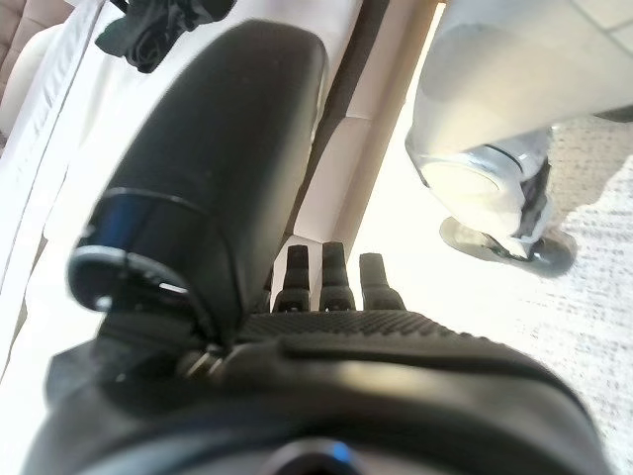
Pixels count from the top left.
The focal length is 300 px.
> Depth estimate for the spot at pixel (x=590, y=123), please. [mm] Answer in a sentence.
In camera coordinates, the spot at pixel (x=590, y=123) has a depth of 544 mm.
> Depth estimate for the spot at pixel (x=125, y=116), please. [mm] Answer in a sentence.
In camera coordinates, the spot at pixel (x=125, y=116) has a depth of 553 mm.
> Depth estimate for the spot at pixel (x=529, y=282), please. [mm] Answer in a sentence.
In camera coordinates, the spot at pixel (x=529, y=282) has a depth of 553 mm.
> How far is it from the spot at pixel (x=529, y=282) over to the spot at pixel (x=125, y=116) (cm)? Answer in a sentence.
As the crow flies, the spot at pixel (x=529, y=282) to the spot at pixel (x=125, y=116) is 79.9 cm.
